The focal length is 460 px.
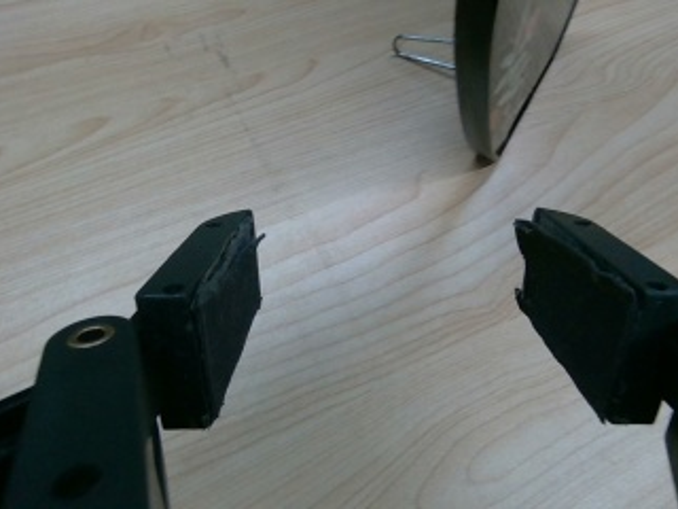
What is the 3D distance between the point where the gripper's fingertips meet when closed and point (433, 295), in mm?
100

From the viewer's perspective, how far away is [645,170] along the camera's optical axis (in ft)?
0.785

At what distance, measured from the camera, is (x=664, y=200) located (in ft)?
0.756

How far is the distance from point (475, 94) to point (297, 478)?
151 millimetres

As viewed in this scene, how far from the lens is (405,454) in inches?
6.64

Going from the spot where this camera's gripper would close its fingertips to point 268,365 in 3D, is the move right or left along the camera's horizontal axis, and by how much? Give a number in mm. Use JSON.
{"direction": "left", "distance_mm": 38}

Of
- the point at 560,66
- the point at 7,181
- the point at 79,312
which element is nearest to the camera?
the point at 79,312

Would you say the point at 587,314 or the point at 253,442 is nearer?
the point at 587,314

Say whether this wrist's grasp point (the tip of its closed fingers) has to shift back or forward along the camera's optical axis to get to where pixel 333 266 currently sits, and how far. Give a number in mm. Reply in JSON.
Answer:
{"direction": "forward", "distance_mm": 97}

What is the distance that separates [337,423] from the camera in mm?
173

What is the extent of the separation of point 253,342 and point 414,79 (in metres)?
0.175

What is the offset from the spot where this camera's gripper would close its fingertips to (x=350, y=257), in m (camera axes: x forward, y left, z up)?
(0.099, 0.005, -0.006)

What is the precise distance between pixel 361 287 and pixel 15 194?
162mm

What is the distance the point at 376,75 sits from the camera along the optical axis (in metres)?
0.264

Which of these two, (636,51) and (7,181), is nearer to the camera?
(7,181)

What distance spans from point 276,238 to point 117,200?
7.5cm

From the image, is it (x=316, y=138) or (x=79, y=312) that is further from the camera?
(x=316, y=138)

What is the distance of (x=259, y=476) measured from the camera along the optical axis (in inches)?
6.45

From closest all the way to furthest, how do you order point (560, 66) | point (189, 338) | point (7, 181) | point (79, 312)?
1. point (189, 338)
2. point (79, 312)
3. point (7, 181)
4. point (560, 66)

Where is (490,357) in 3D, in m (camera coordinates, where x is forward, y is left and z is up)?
(0.188, -0.063, -0.043)

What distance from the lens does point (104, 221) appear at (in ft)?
0.686

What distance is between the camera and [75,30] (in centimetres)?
26.9

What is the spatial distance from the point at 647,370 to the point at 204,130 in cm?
21.9

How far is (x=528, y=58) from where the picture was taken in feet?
0.655

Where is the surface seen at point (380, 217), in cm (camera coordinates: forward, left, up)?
(21.8, -2.0, 1.8)

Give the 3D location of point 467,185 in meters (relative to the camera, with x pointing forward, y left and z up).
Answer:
(0.229, -0.065, 0.035)

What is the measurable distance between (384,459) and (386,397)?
0.073 feet
